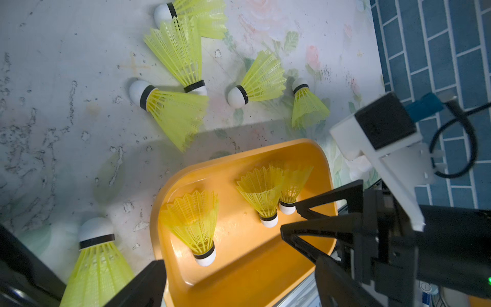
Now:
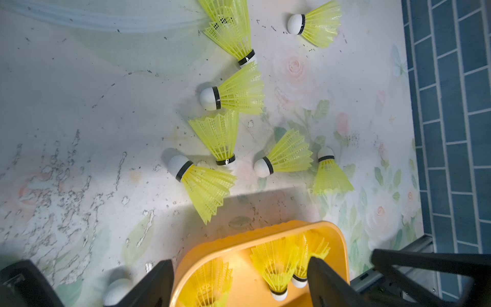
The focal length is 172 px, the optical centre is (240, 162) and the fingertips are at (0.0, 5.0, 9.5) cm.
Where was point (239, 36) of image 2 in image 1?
out of view
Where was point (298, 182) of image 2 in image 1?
[276, 116]
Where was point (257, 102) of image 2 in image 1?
[219, 26]
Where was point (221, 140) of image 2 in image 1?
[184, 57]
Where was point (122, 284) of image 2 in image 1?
[99, 221]
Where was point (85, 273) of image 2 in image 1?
[52, 217]
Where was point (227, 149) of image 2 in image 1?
[193, 70]
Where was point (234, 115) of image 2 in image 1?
[194, 24]
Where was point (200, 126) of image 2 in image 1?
[156, 37]
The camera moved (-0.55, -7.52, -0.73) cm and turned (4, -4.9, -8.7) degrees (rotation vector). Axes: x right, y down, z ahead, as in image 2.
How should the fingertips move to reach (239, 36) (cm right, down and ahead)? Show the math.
Same point in image 1: out of view, so can't triangulate
Depth by eye ≈ 22.8 cm
Right of the camera ≈ -0.1 cm
Down from the camera ≈ -15.7 cm
Offset = (right, down, depth) − fingertips = (-0.1, -15.7, 22.8) − (0.0, 5.0, 9.5) = (-0.1, -20.7, 13.3) cm
Between the fingers? no
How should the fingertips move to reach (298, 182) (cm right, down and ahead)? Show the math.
Same point in image 1: (276, 116)
Lens distortion: small, but non-square pixels can throw off triangulation
Depth by eye ≈ 30.4 cm
Right of the camera ≈ 10.2 cm
Down from the camera ≈ 3.2 cm
Offset = (right, down, depth) − fingertips = (10.2, 3.2, 30.4) − (0.0, 5.0, 9.5) = (10.2, -1.8, 20.9) cm
Between the fingers? no
